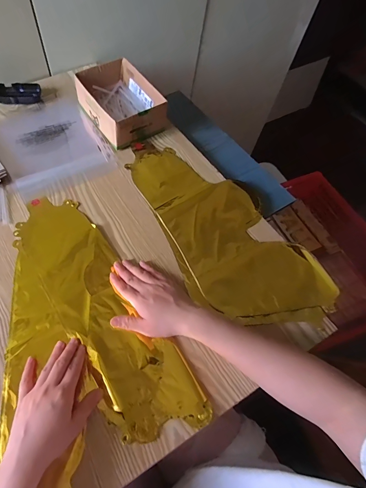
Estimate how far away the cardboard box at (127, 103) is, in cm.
62.6
